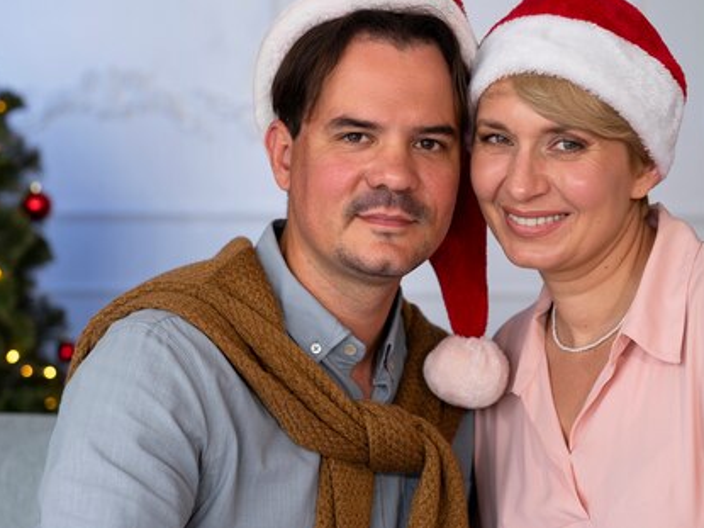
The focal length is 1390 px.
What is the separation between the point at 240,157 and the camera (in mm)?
3949

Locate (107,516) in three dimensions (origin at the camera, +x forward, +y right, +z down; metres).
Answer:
(1.65, -0.29, 0.30)

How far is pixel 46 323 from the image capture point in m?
3.37

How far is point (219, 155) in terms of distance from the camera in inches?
156

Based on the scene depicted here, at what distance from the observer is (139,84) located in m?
3.95

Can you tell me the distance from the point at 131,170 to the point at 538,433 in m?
2.29

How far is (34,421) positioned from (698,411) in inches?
43.9

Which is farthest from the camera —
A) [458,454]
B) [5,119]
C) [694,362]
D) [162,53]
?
[162,53]

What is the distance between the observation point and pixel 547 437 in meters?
1.94

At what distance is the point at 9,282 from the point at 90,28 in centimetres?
111

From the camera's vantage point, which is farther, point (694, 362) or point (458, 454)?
point (458, 454)

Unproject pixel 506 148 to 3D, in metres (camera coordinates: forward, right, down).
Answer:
(1.93, 0.22, -0.16)

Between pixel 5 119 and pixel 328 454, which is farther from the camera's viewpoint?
pixel 5 119

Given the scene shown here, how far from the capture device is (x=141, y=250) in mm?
4014

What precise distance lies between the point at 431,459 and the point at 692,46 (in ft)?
6.90

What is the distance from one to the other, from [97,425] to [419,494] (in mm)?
462

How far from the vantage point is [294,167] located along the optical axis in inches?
80.8

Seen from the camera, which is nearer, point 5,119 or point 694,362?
point 694,362

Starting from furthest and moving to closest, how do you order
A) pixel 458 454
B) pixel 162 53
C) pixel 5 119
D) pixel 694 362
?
1. pixel 162 53
2. pixel 5 119
3. pixel 458 454
4. pixel 694 362

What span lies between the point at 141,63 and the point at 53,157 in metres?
0.39

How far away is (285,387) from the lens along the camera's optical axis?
1875mm

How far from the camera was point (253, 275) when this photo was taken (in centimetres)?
197

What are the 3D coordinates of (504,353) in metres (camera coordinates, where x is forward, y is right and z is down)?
(2.13, 0.23, 0.14)
